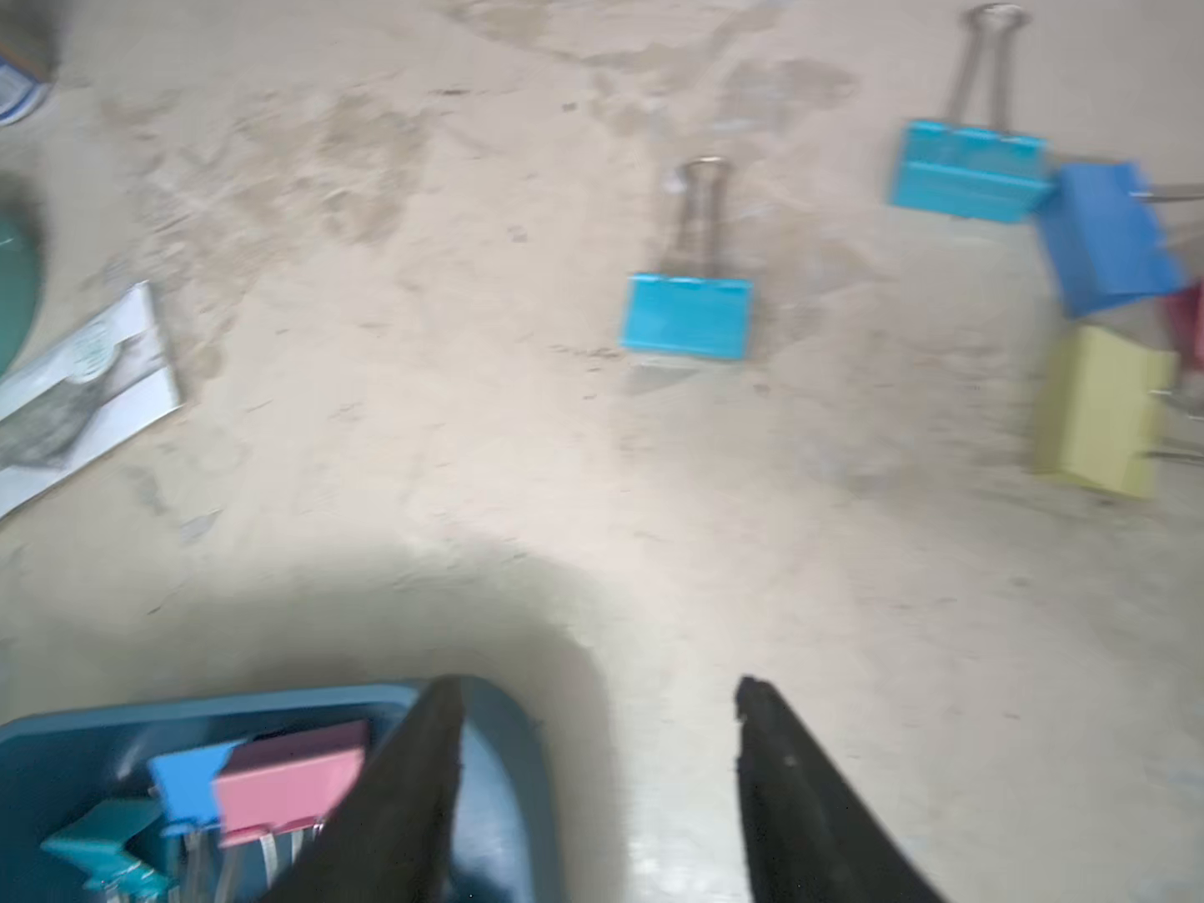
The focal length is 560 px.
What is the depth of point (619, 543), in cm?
24.5
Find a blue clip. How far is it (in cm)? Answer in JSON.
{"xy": [1116, 265], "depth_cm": 20.6}
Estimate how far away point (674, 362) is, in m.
0.256
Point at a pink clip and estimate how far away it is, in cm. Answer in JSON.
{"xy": [282, 783], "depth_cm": 21.7}
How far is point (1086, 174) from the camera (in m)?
0.215
